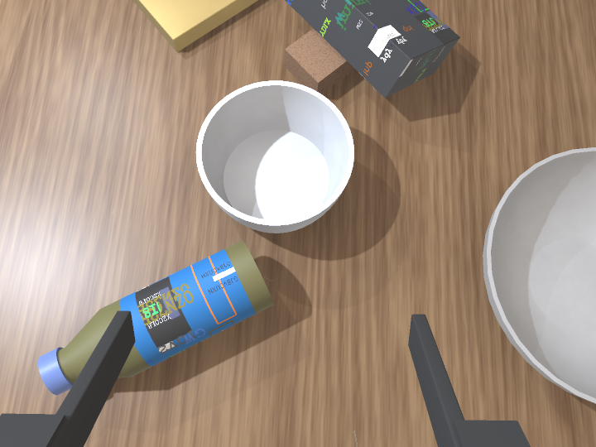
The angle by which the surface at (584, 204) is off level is 39°.
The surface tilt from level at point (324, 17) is 64°.
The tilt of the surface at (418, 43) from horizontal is 26°.
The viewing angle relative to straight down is 17°.
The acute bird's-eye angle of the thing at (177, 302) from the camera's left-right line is 27°.
